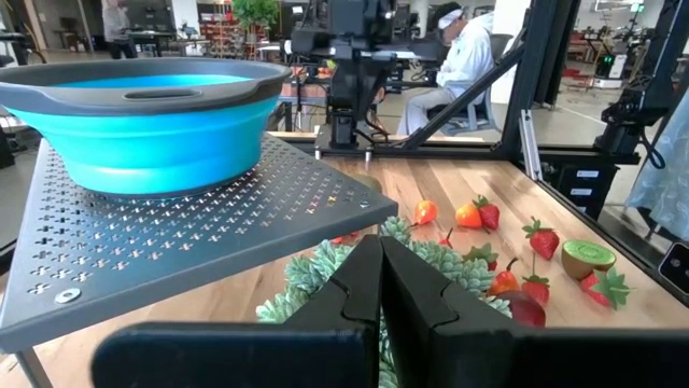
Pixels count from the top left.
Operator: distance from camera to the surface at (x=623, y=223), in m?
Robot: Roughly 2.936 m from the viewpoint.
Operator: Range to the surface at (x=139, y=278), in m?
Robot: Roughly 0.178 m.
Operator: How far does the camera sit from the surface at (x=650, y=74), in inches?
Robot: It's roughly 28.6 in from the lens.
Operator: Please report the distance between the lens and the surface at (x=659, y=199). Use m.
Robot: Depth: 2.588 m.
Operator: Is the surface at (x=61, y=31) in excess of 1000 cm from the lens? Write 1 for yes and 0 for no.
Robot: 0
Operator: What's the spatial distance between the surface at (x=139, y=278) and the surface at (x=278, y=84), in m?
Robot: Just about 0.157 m.
